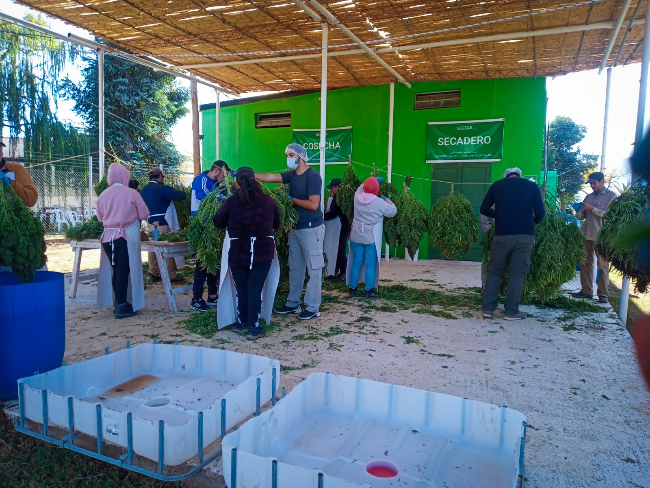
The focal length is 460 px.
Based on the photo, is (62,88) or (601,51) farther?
(62,88)

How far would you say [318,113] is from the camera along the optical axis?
41.6ft

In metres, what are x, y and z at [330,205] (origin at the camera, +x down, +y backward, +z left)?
(-0.67, -8.03, -0.09)

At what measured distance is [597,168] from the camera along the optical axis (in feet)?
26.2

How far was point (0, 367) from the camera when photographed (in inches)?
127

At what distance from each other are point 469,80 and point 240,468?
1077 centimetres

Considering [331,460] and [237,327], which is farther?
[237,327]

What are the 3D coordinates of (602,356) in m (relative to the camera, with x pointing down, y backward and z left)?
(1.12, -4.63, -2.77)

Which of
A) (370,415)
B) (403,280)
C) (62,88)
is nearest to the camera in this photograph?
(370,415)

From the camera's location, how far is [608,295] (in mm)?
7555

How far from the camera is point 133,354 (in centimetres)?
364

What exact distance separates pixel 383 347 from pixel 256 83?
31.9ft

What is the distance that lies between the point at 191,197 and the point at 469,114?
23.8ft

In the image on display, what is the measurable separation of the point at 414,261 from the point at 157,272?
19.8 feet

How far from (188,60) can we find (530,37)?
703 centimetres

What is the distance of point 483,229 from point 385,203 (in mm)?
1558

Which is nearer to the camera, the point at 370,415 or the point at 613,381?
the point at 370,415

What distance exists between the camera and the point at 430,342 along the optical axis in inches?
196

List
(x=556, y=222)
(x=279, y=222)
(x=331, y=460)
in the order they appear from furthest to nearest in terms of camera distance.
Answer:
(x=556, y=222)
(x=279, y=222)
(x=331, y=460)

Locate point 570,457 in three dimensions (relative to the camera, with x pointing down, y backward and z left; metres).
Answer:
(1.28, -2.78, -1.47)

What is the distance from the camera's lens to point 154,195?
271 inches

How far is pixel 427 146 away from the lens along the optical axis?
11320mm

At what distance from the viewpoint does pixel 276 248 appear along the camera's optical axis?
590 cm
